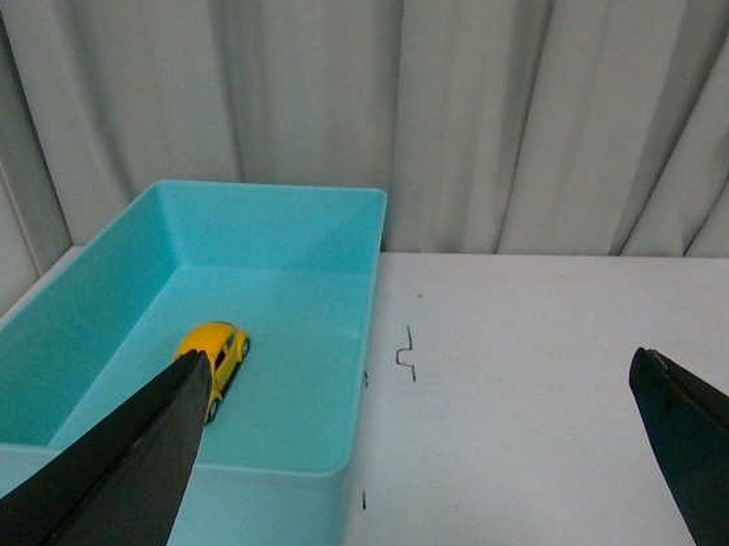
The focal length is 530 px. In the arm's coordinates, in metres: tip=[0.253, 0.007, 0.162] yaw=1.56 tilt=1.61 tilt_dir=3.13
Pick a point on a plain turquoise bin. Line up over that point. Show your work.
Plain turquoise bin: pixel (267, 449)
Spot straight below the gripper: below the picture
Gap right in the picture ≈ -0.073 m
Gap up in the picture ≈ 0.182 m
Picture right, in the arm's axes = (cos(yaw), sin(yaw)) = (cos(1.56), sin(1.56)) = (0.011, 1.000)
Picture up, in the arm's axes = (-sin(yaw), cos(yaw)) = (-1.000, 0.011)
Move = gap right × picture right + gap up × picture up = -0.073 × (0.011, 1.000) + 0.182 × (-1.000, 0.011) = (-0.183, -0.071) m
New position = tip + move = (0.253, 0.007) + (-0.183, -0.071) = (0.070, -0.064) m
Length of the move = √((-0.183)² + (-0.071)²) = 0.196 m
Lined up before the move (within 0.02 m)? 0.196 ≥ 0.02, so no
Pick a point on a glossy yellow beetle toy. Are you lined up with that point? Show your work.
Glossy yellow beetle toy: pixel (226, 344)
Spot straight below the gripper: below the picture
Gap right in the picture ≈ -0.114 m
Gap up in the picture ≈ 0.253 m
Picture right, in the arm's axes = (cos(yaw), sin(yaw)) = (cos(1.56), sin(1.56)) = (0.011, 1.000)
Picture up, in the arm's axes = (-sin(yaw), cos(yaw)) = (-1.000, 0.011)
Move = gap right × picture right + gap up × picture up = -0.114 × (0.011, 1.000) + 0.253 × (-1.000, 0.011) = (-0.254, -0.111) m
New position = tip + move = (0.253, 0.007) + (-0.254, -0.111) = (-0.001, -0.104) m
Length of the move = √((-0.254)² + (-0.111)²) = 0.277 m
Lined up (within 0.02 m)? 0.277 ≥ 0.02, so no
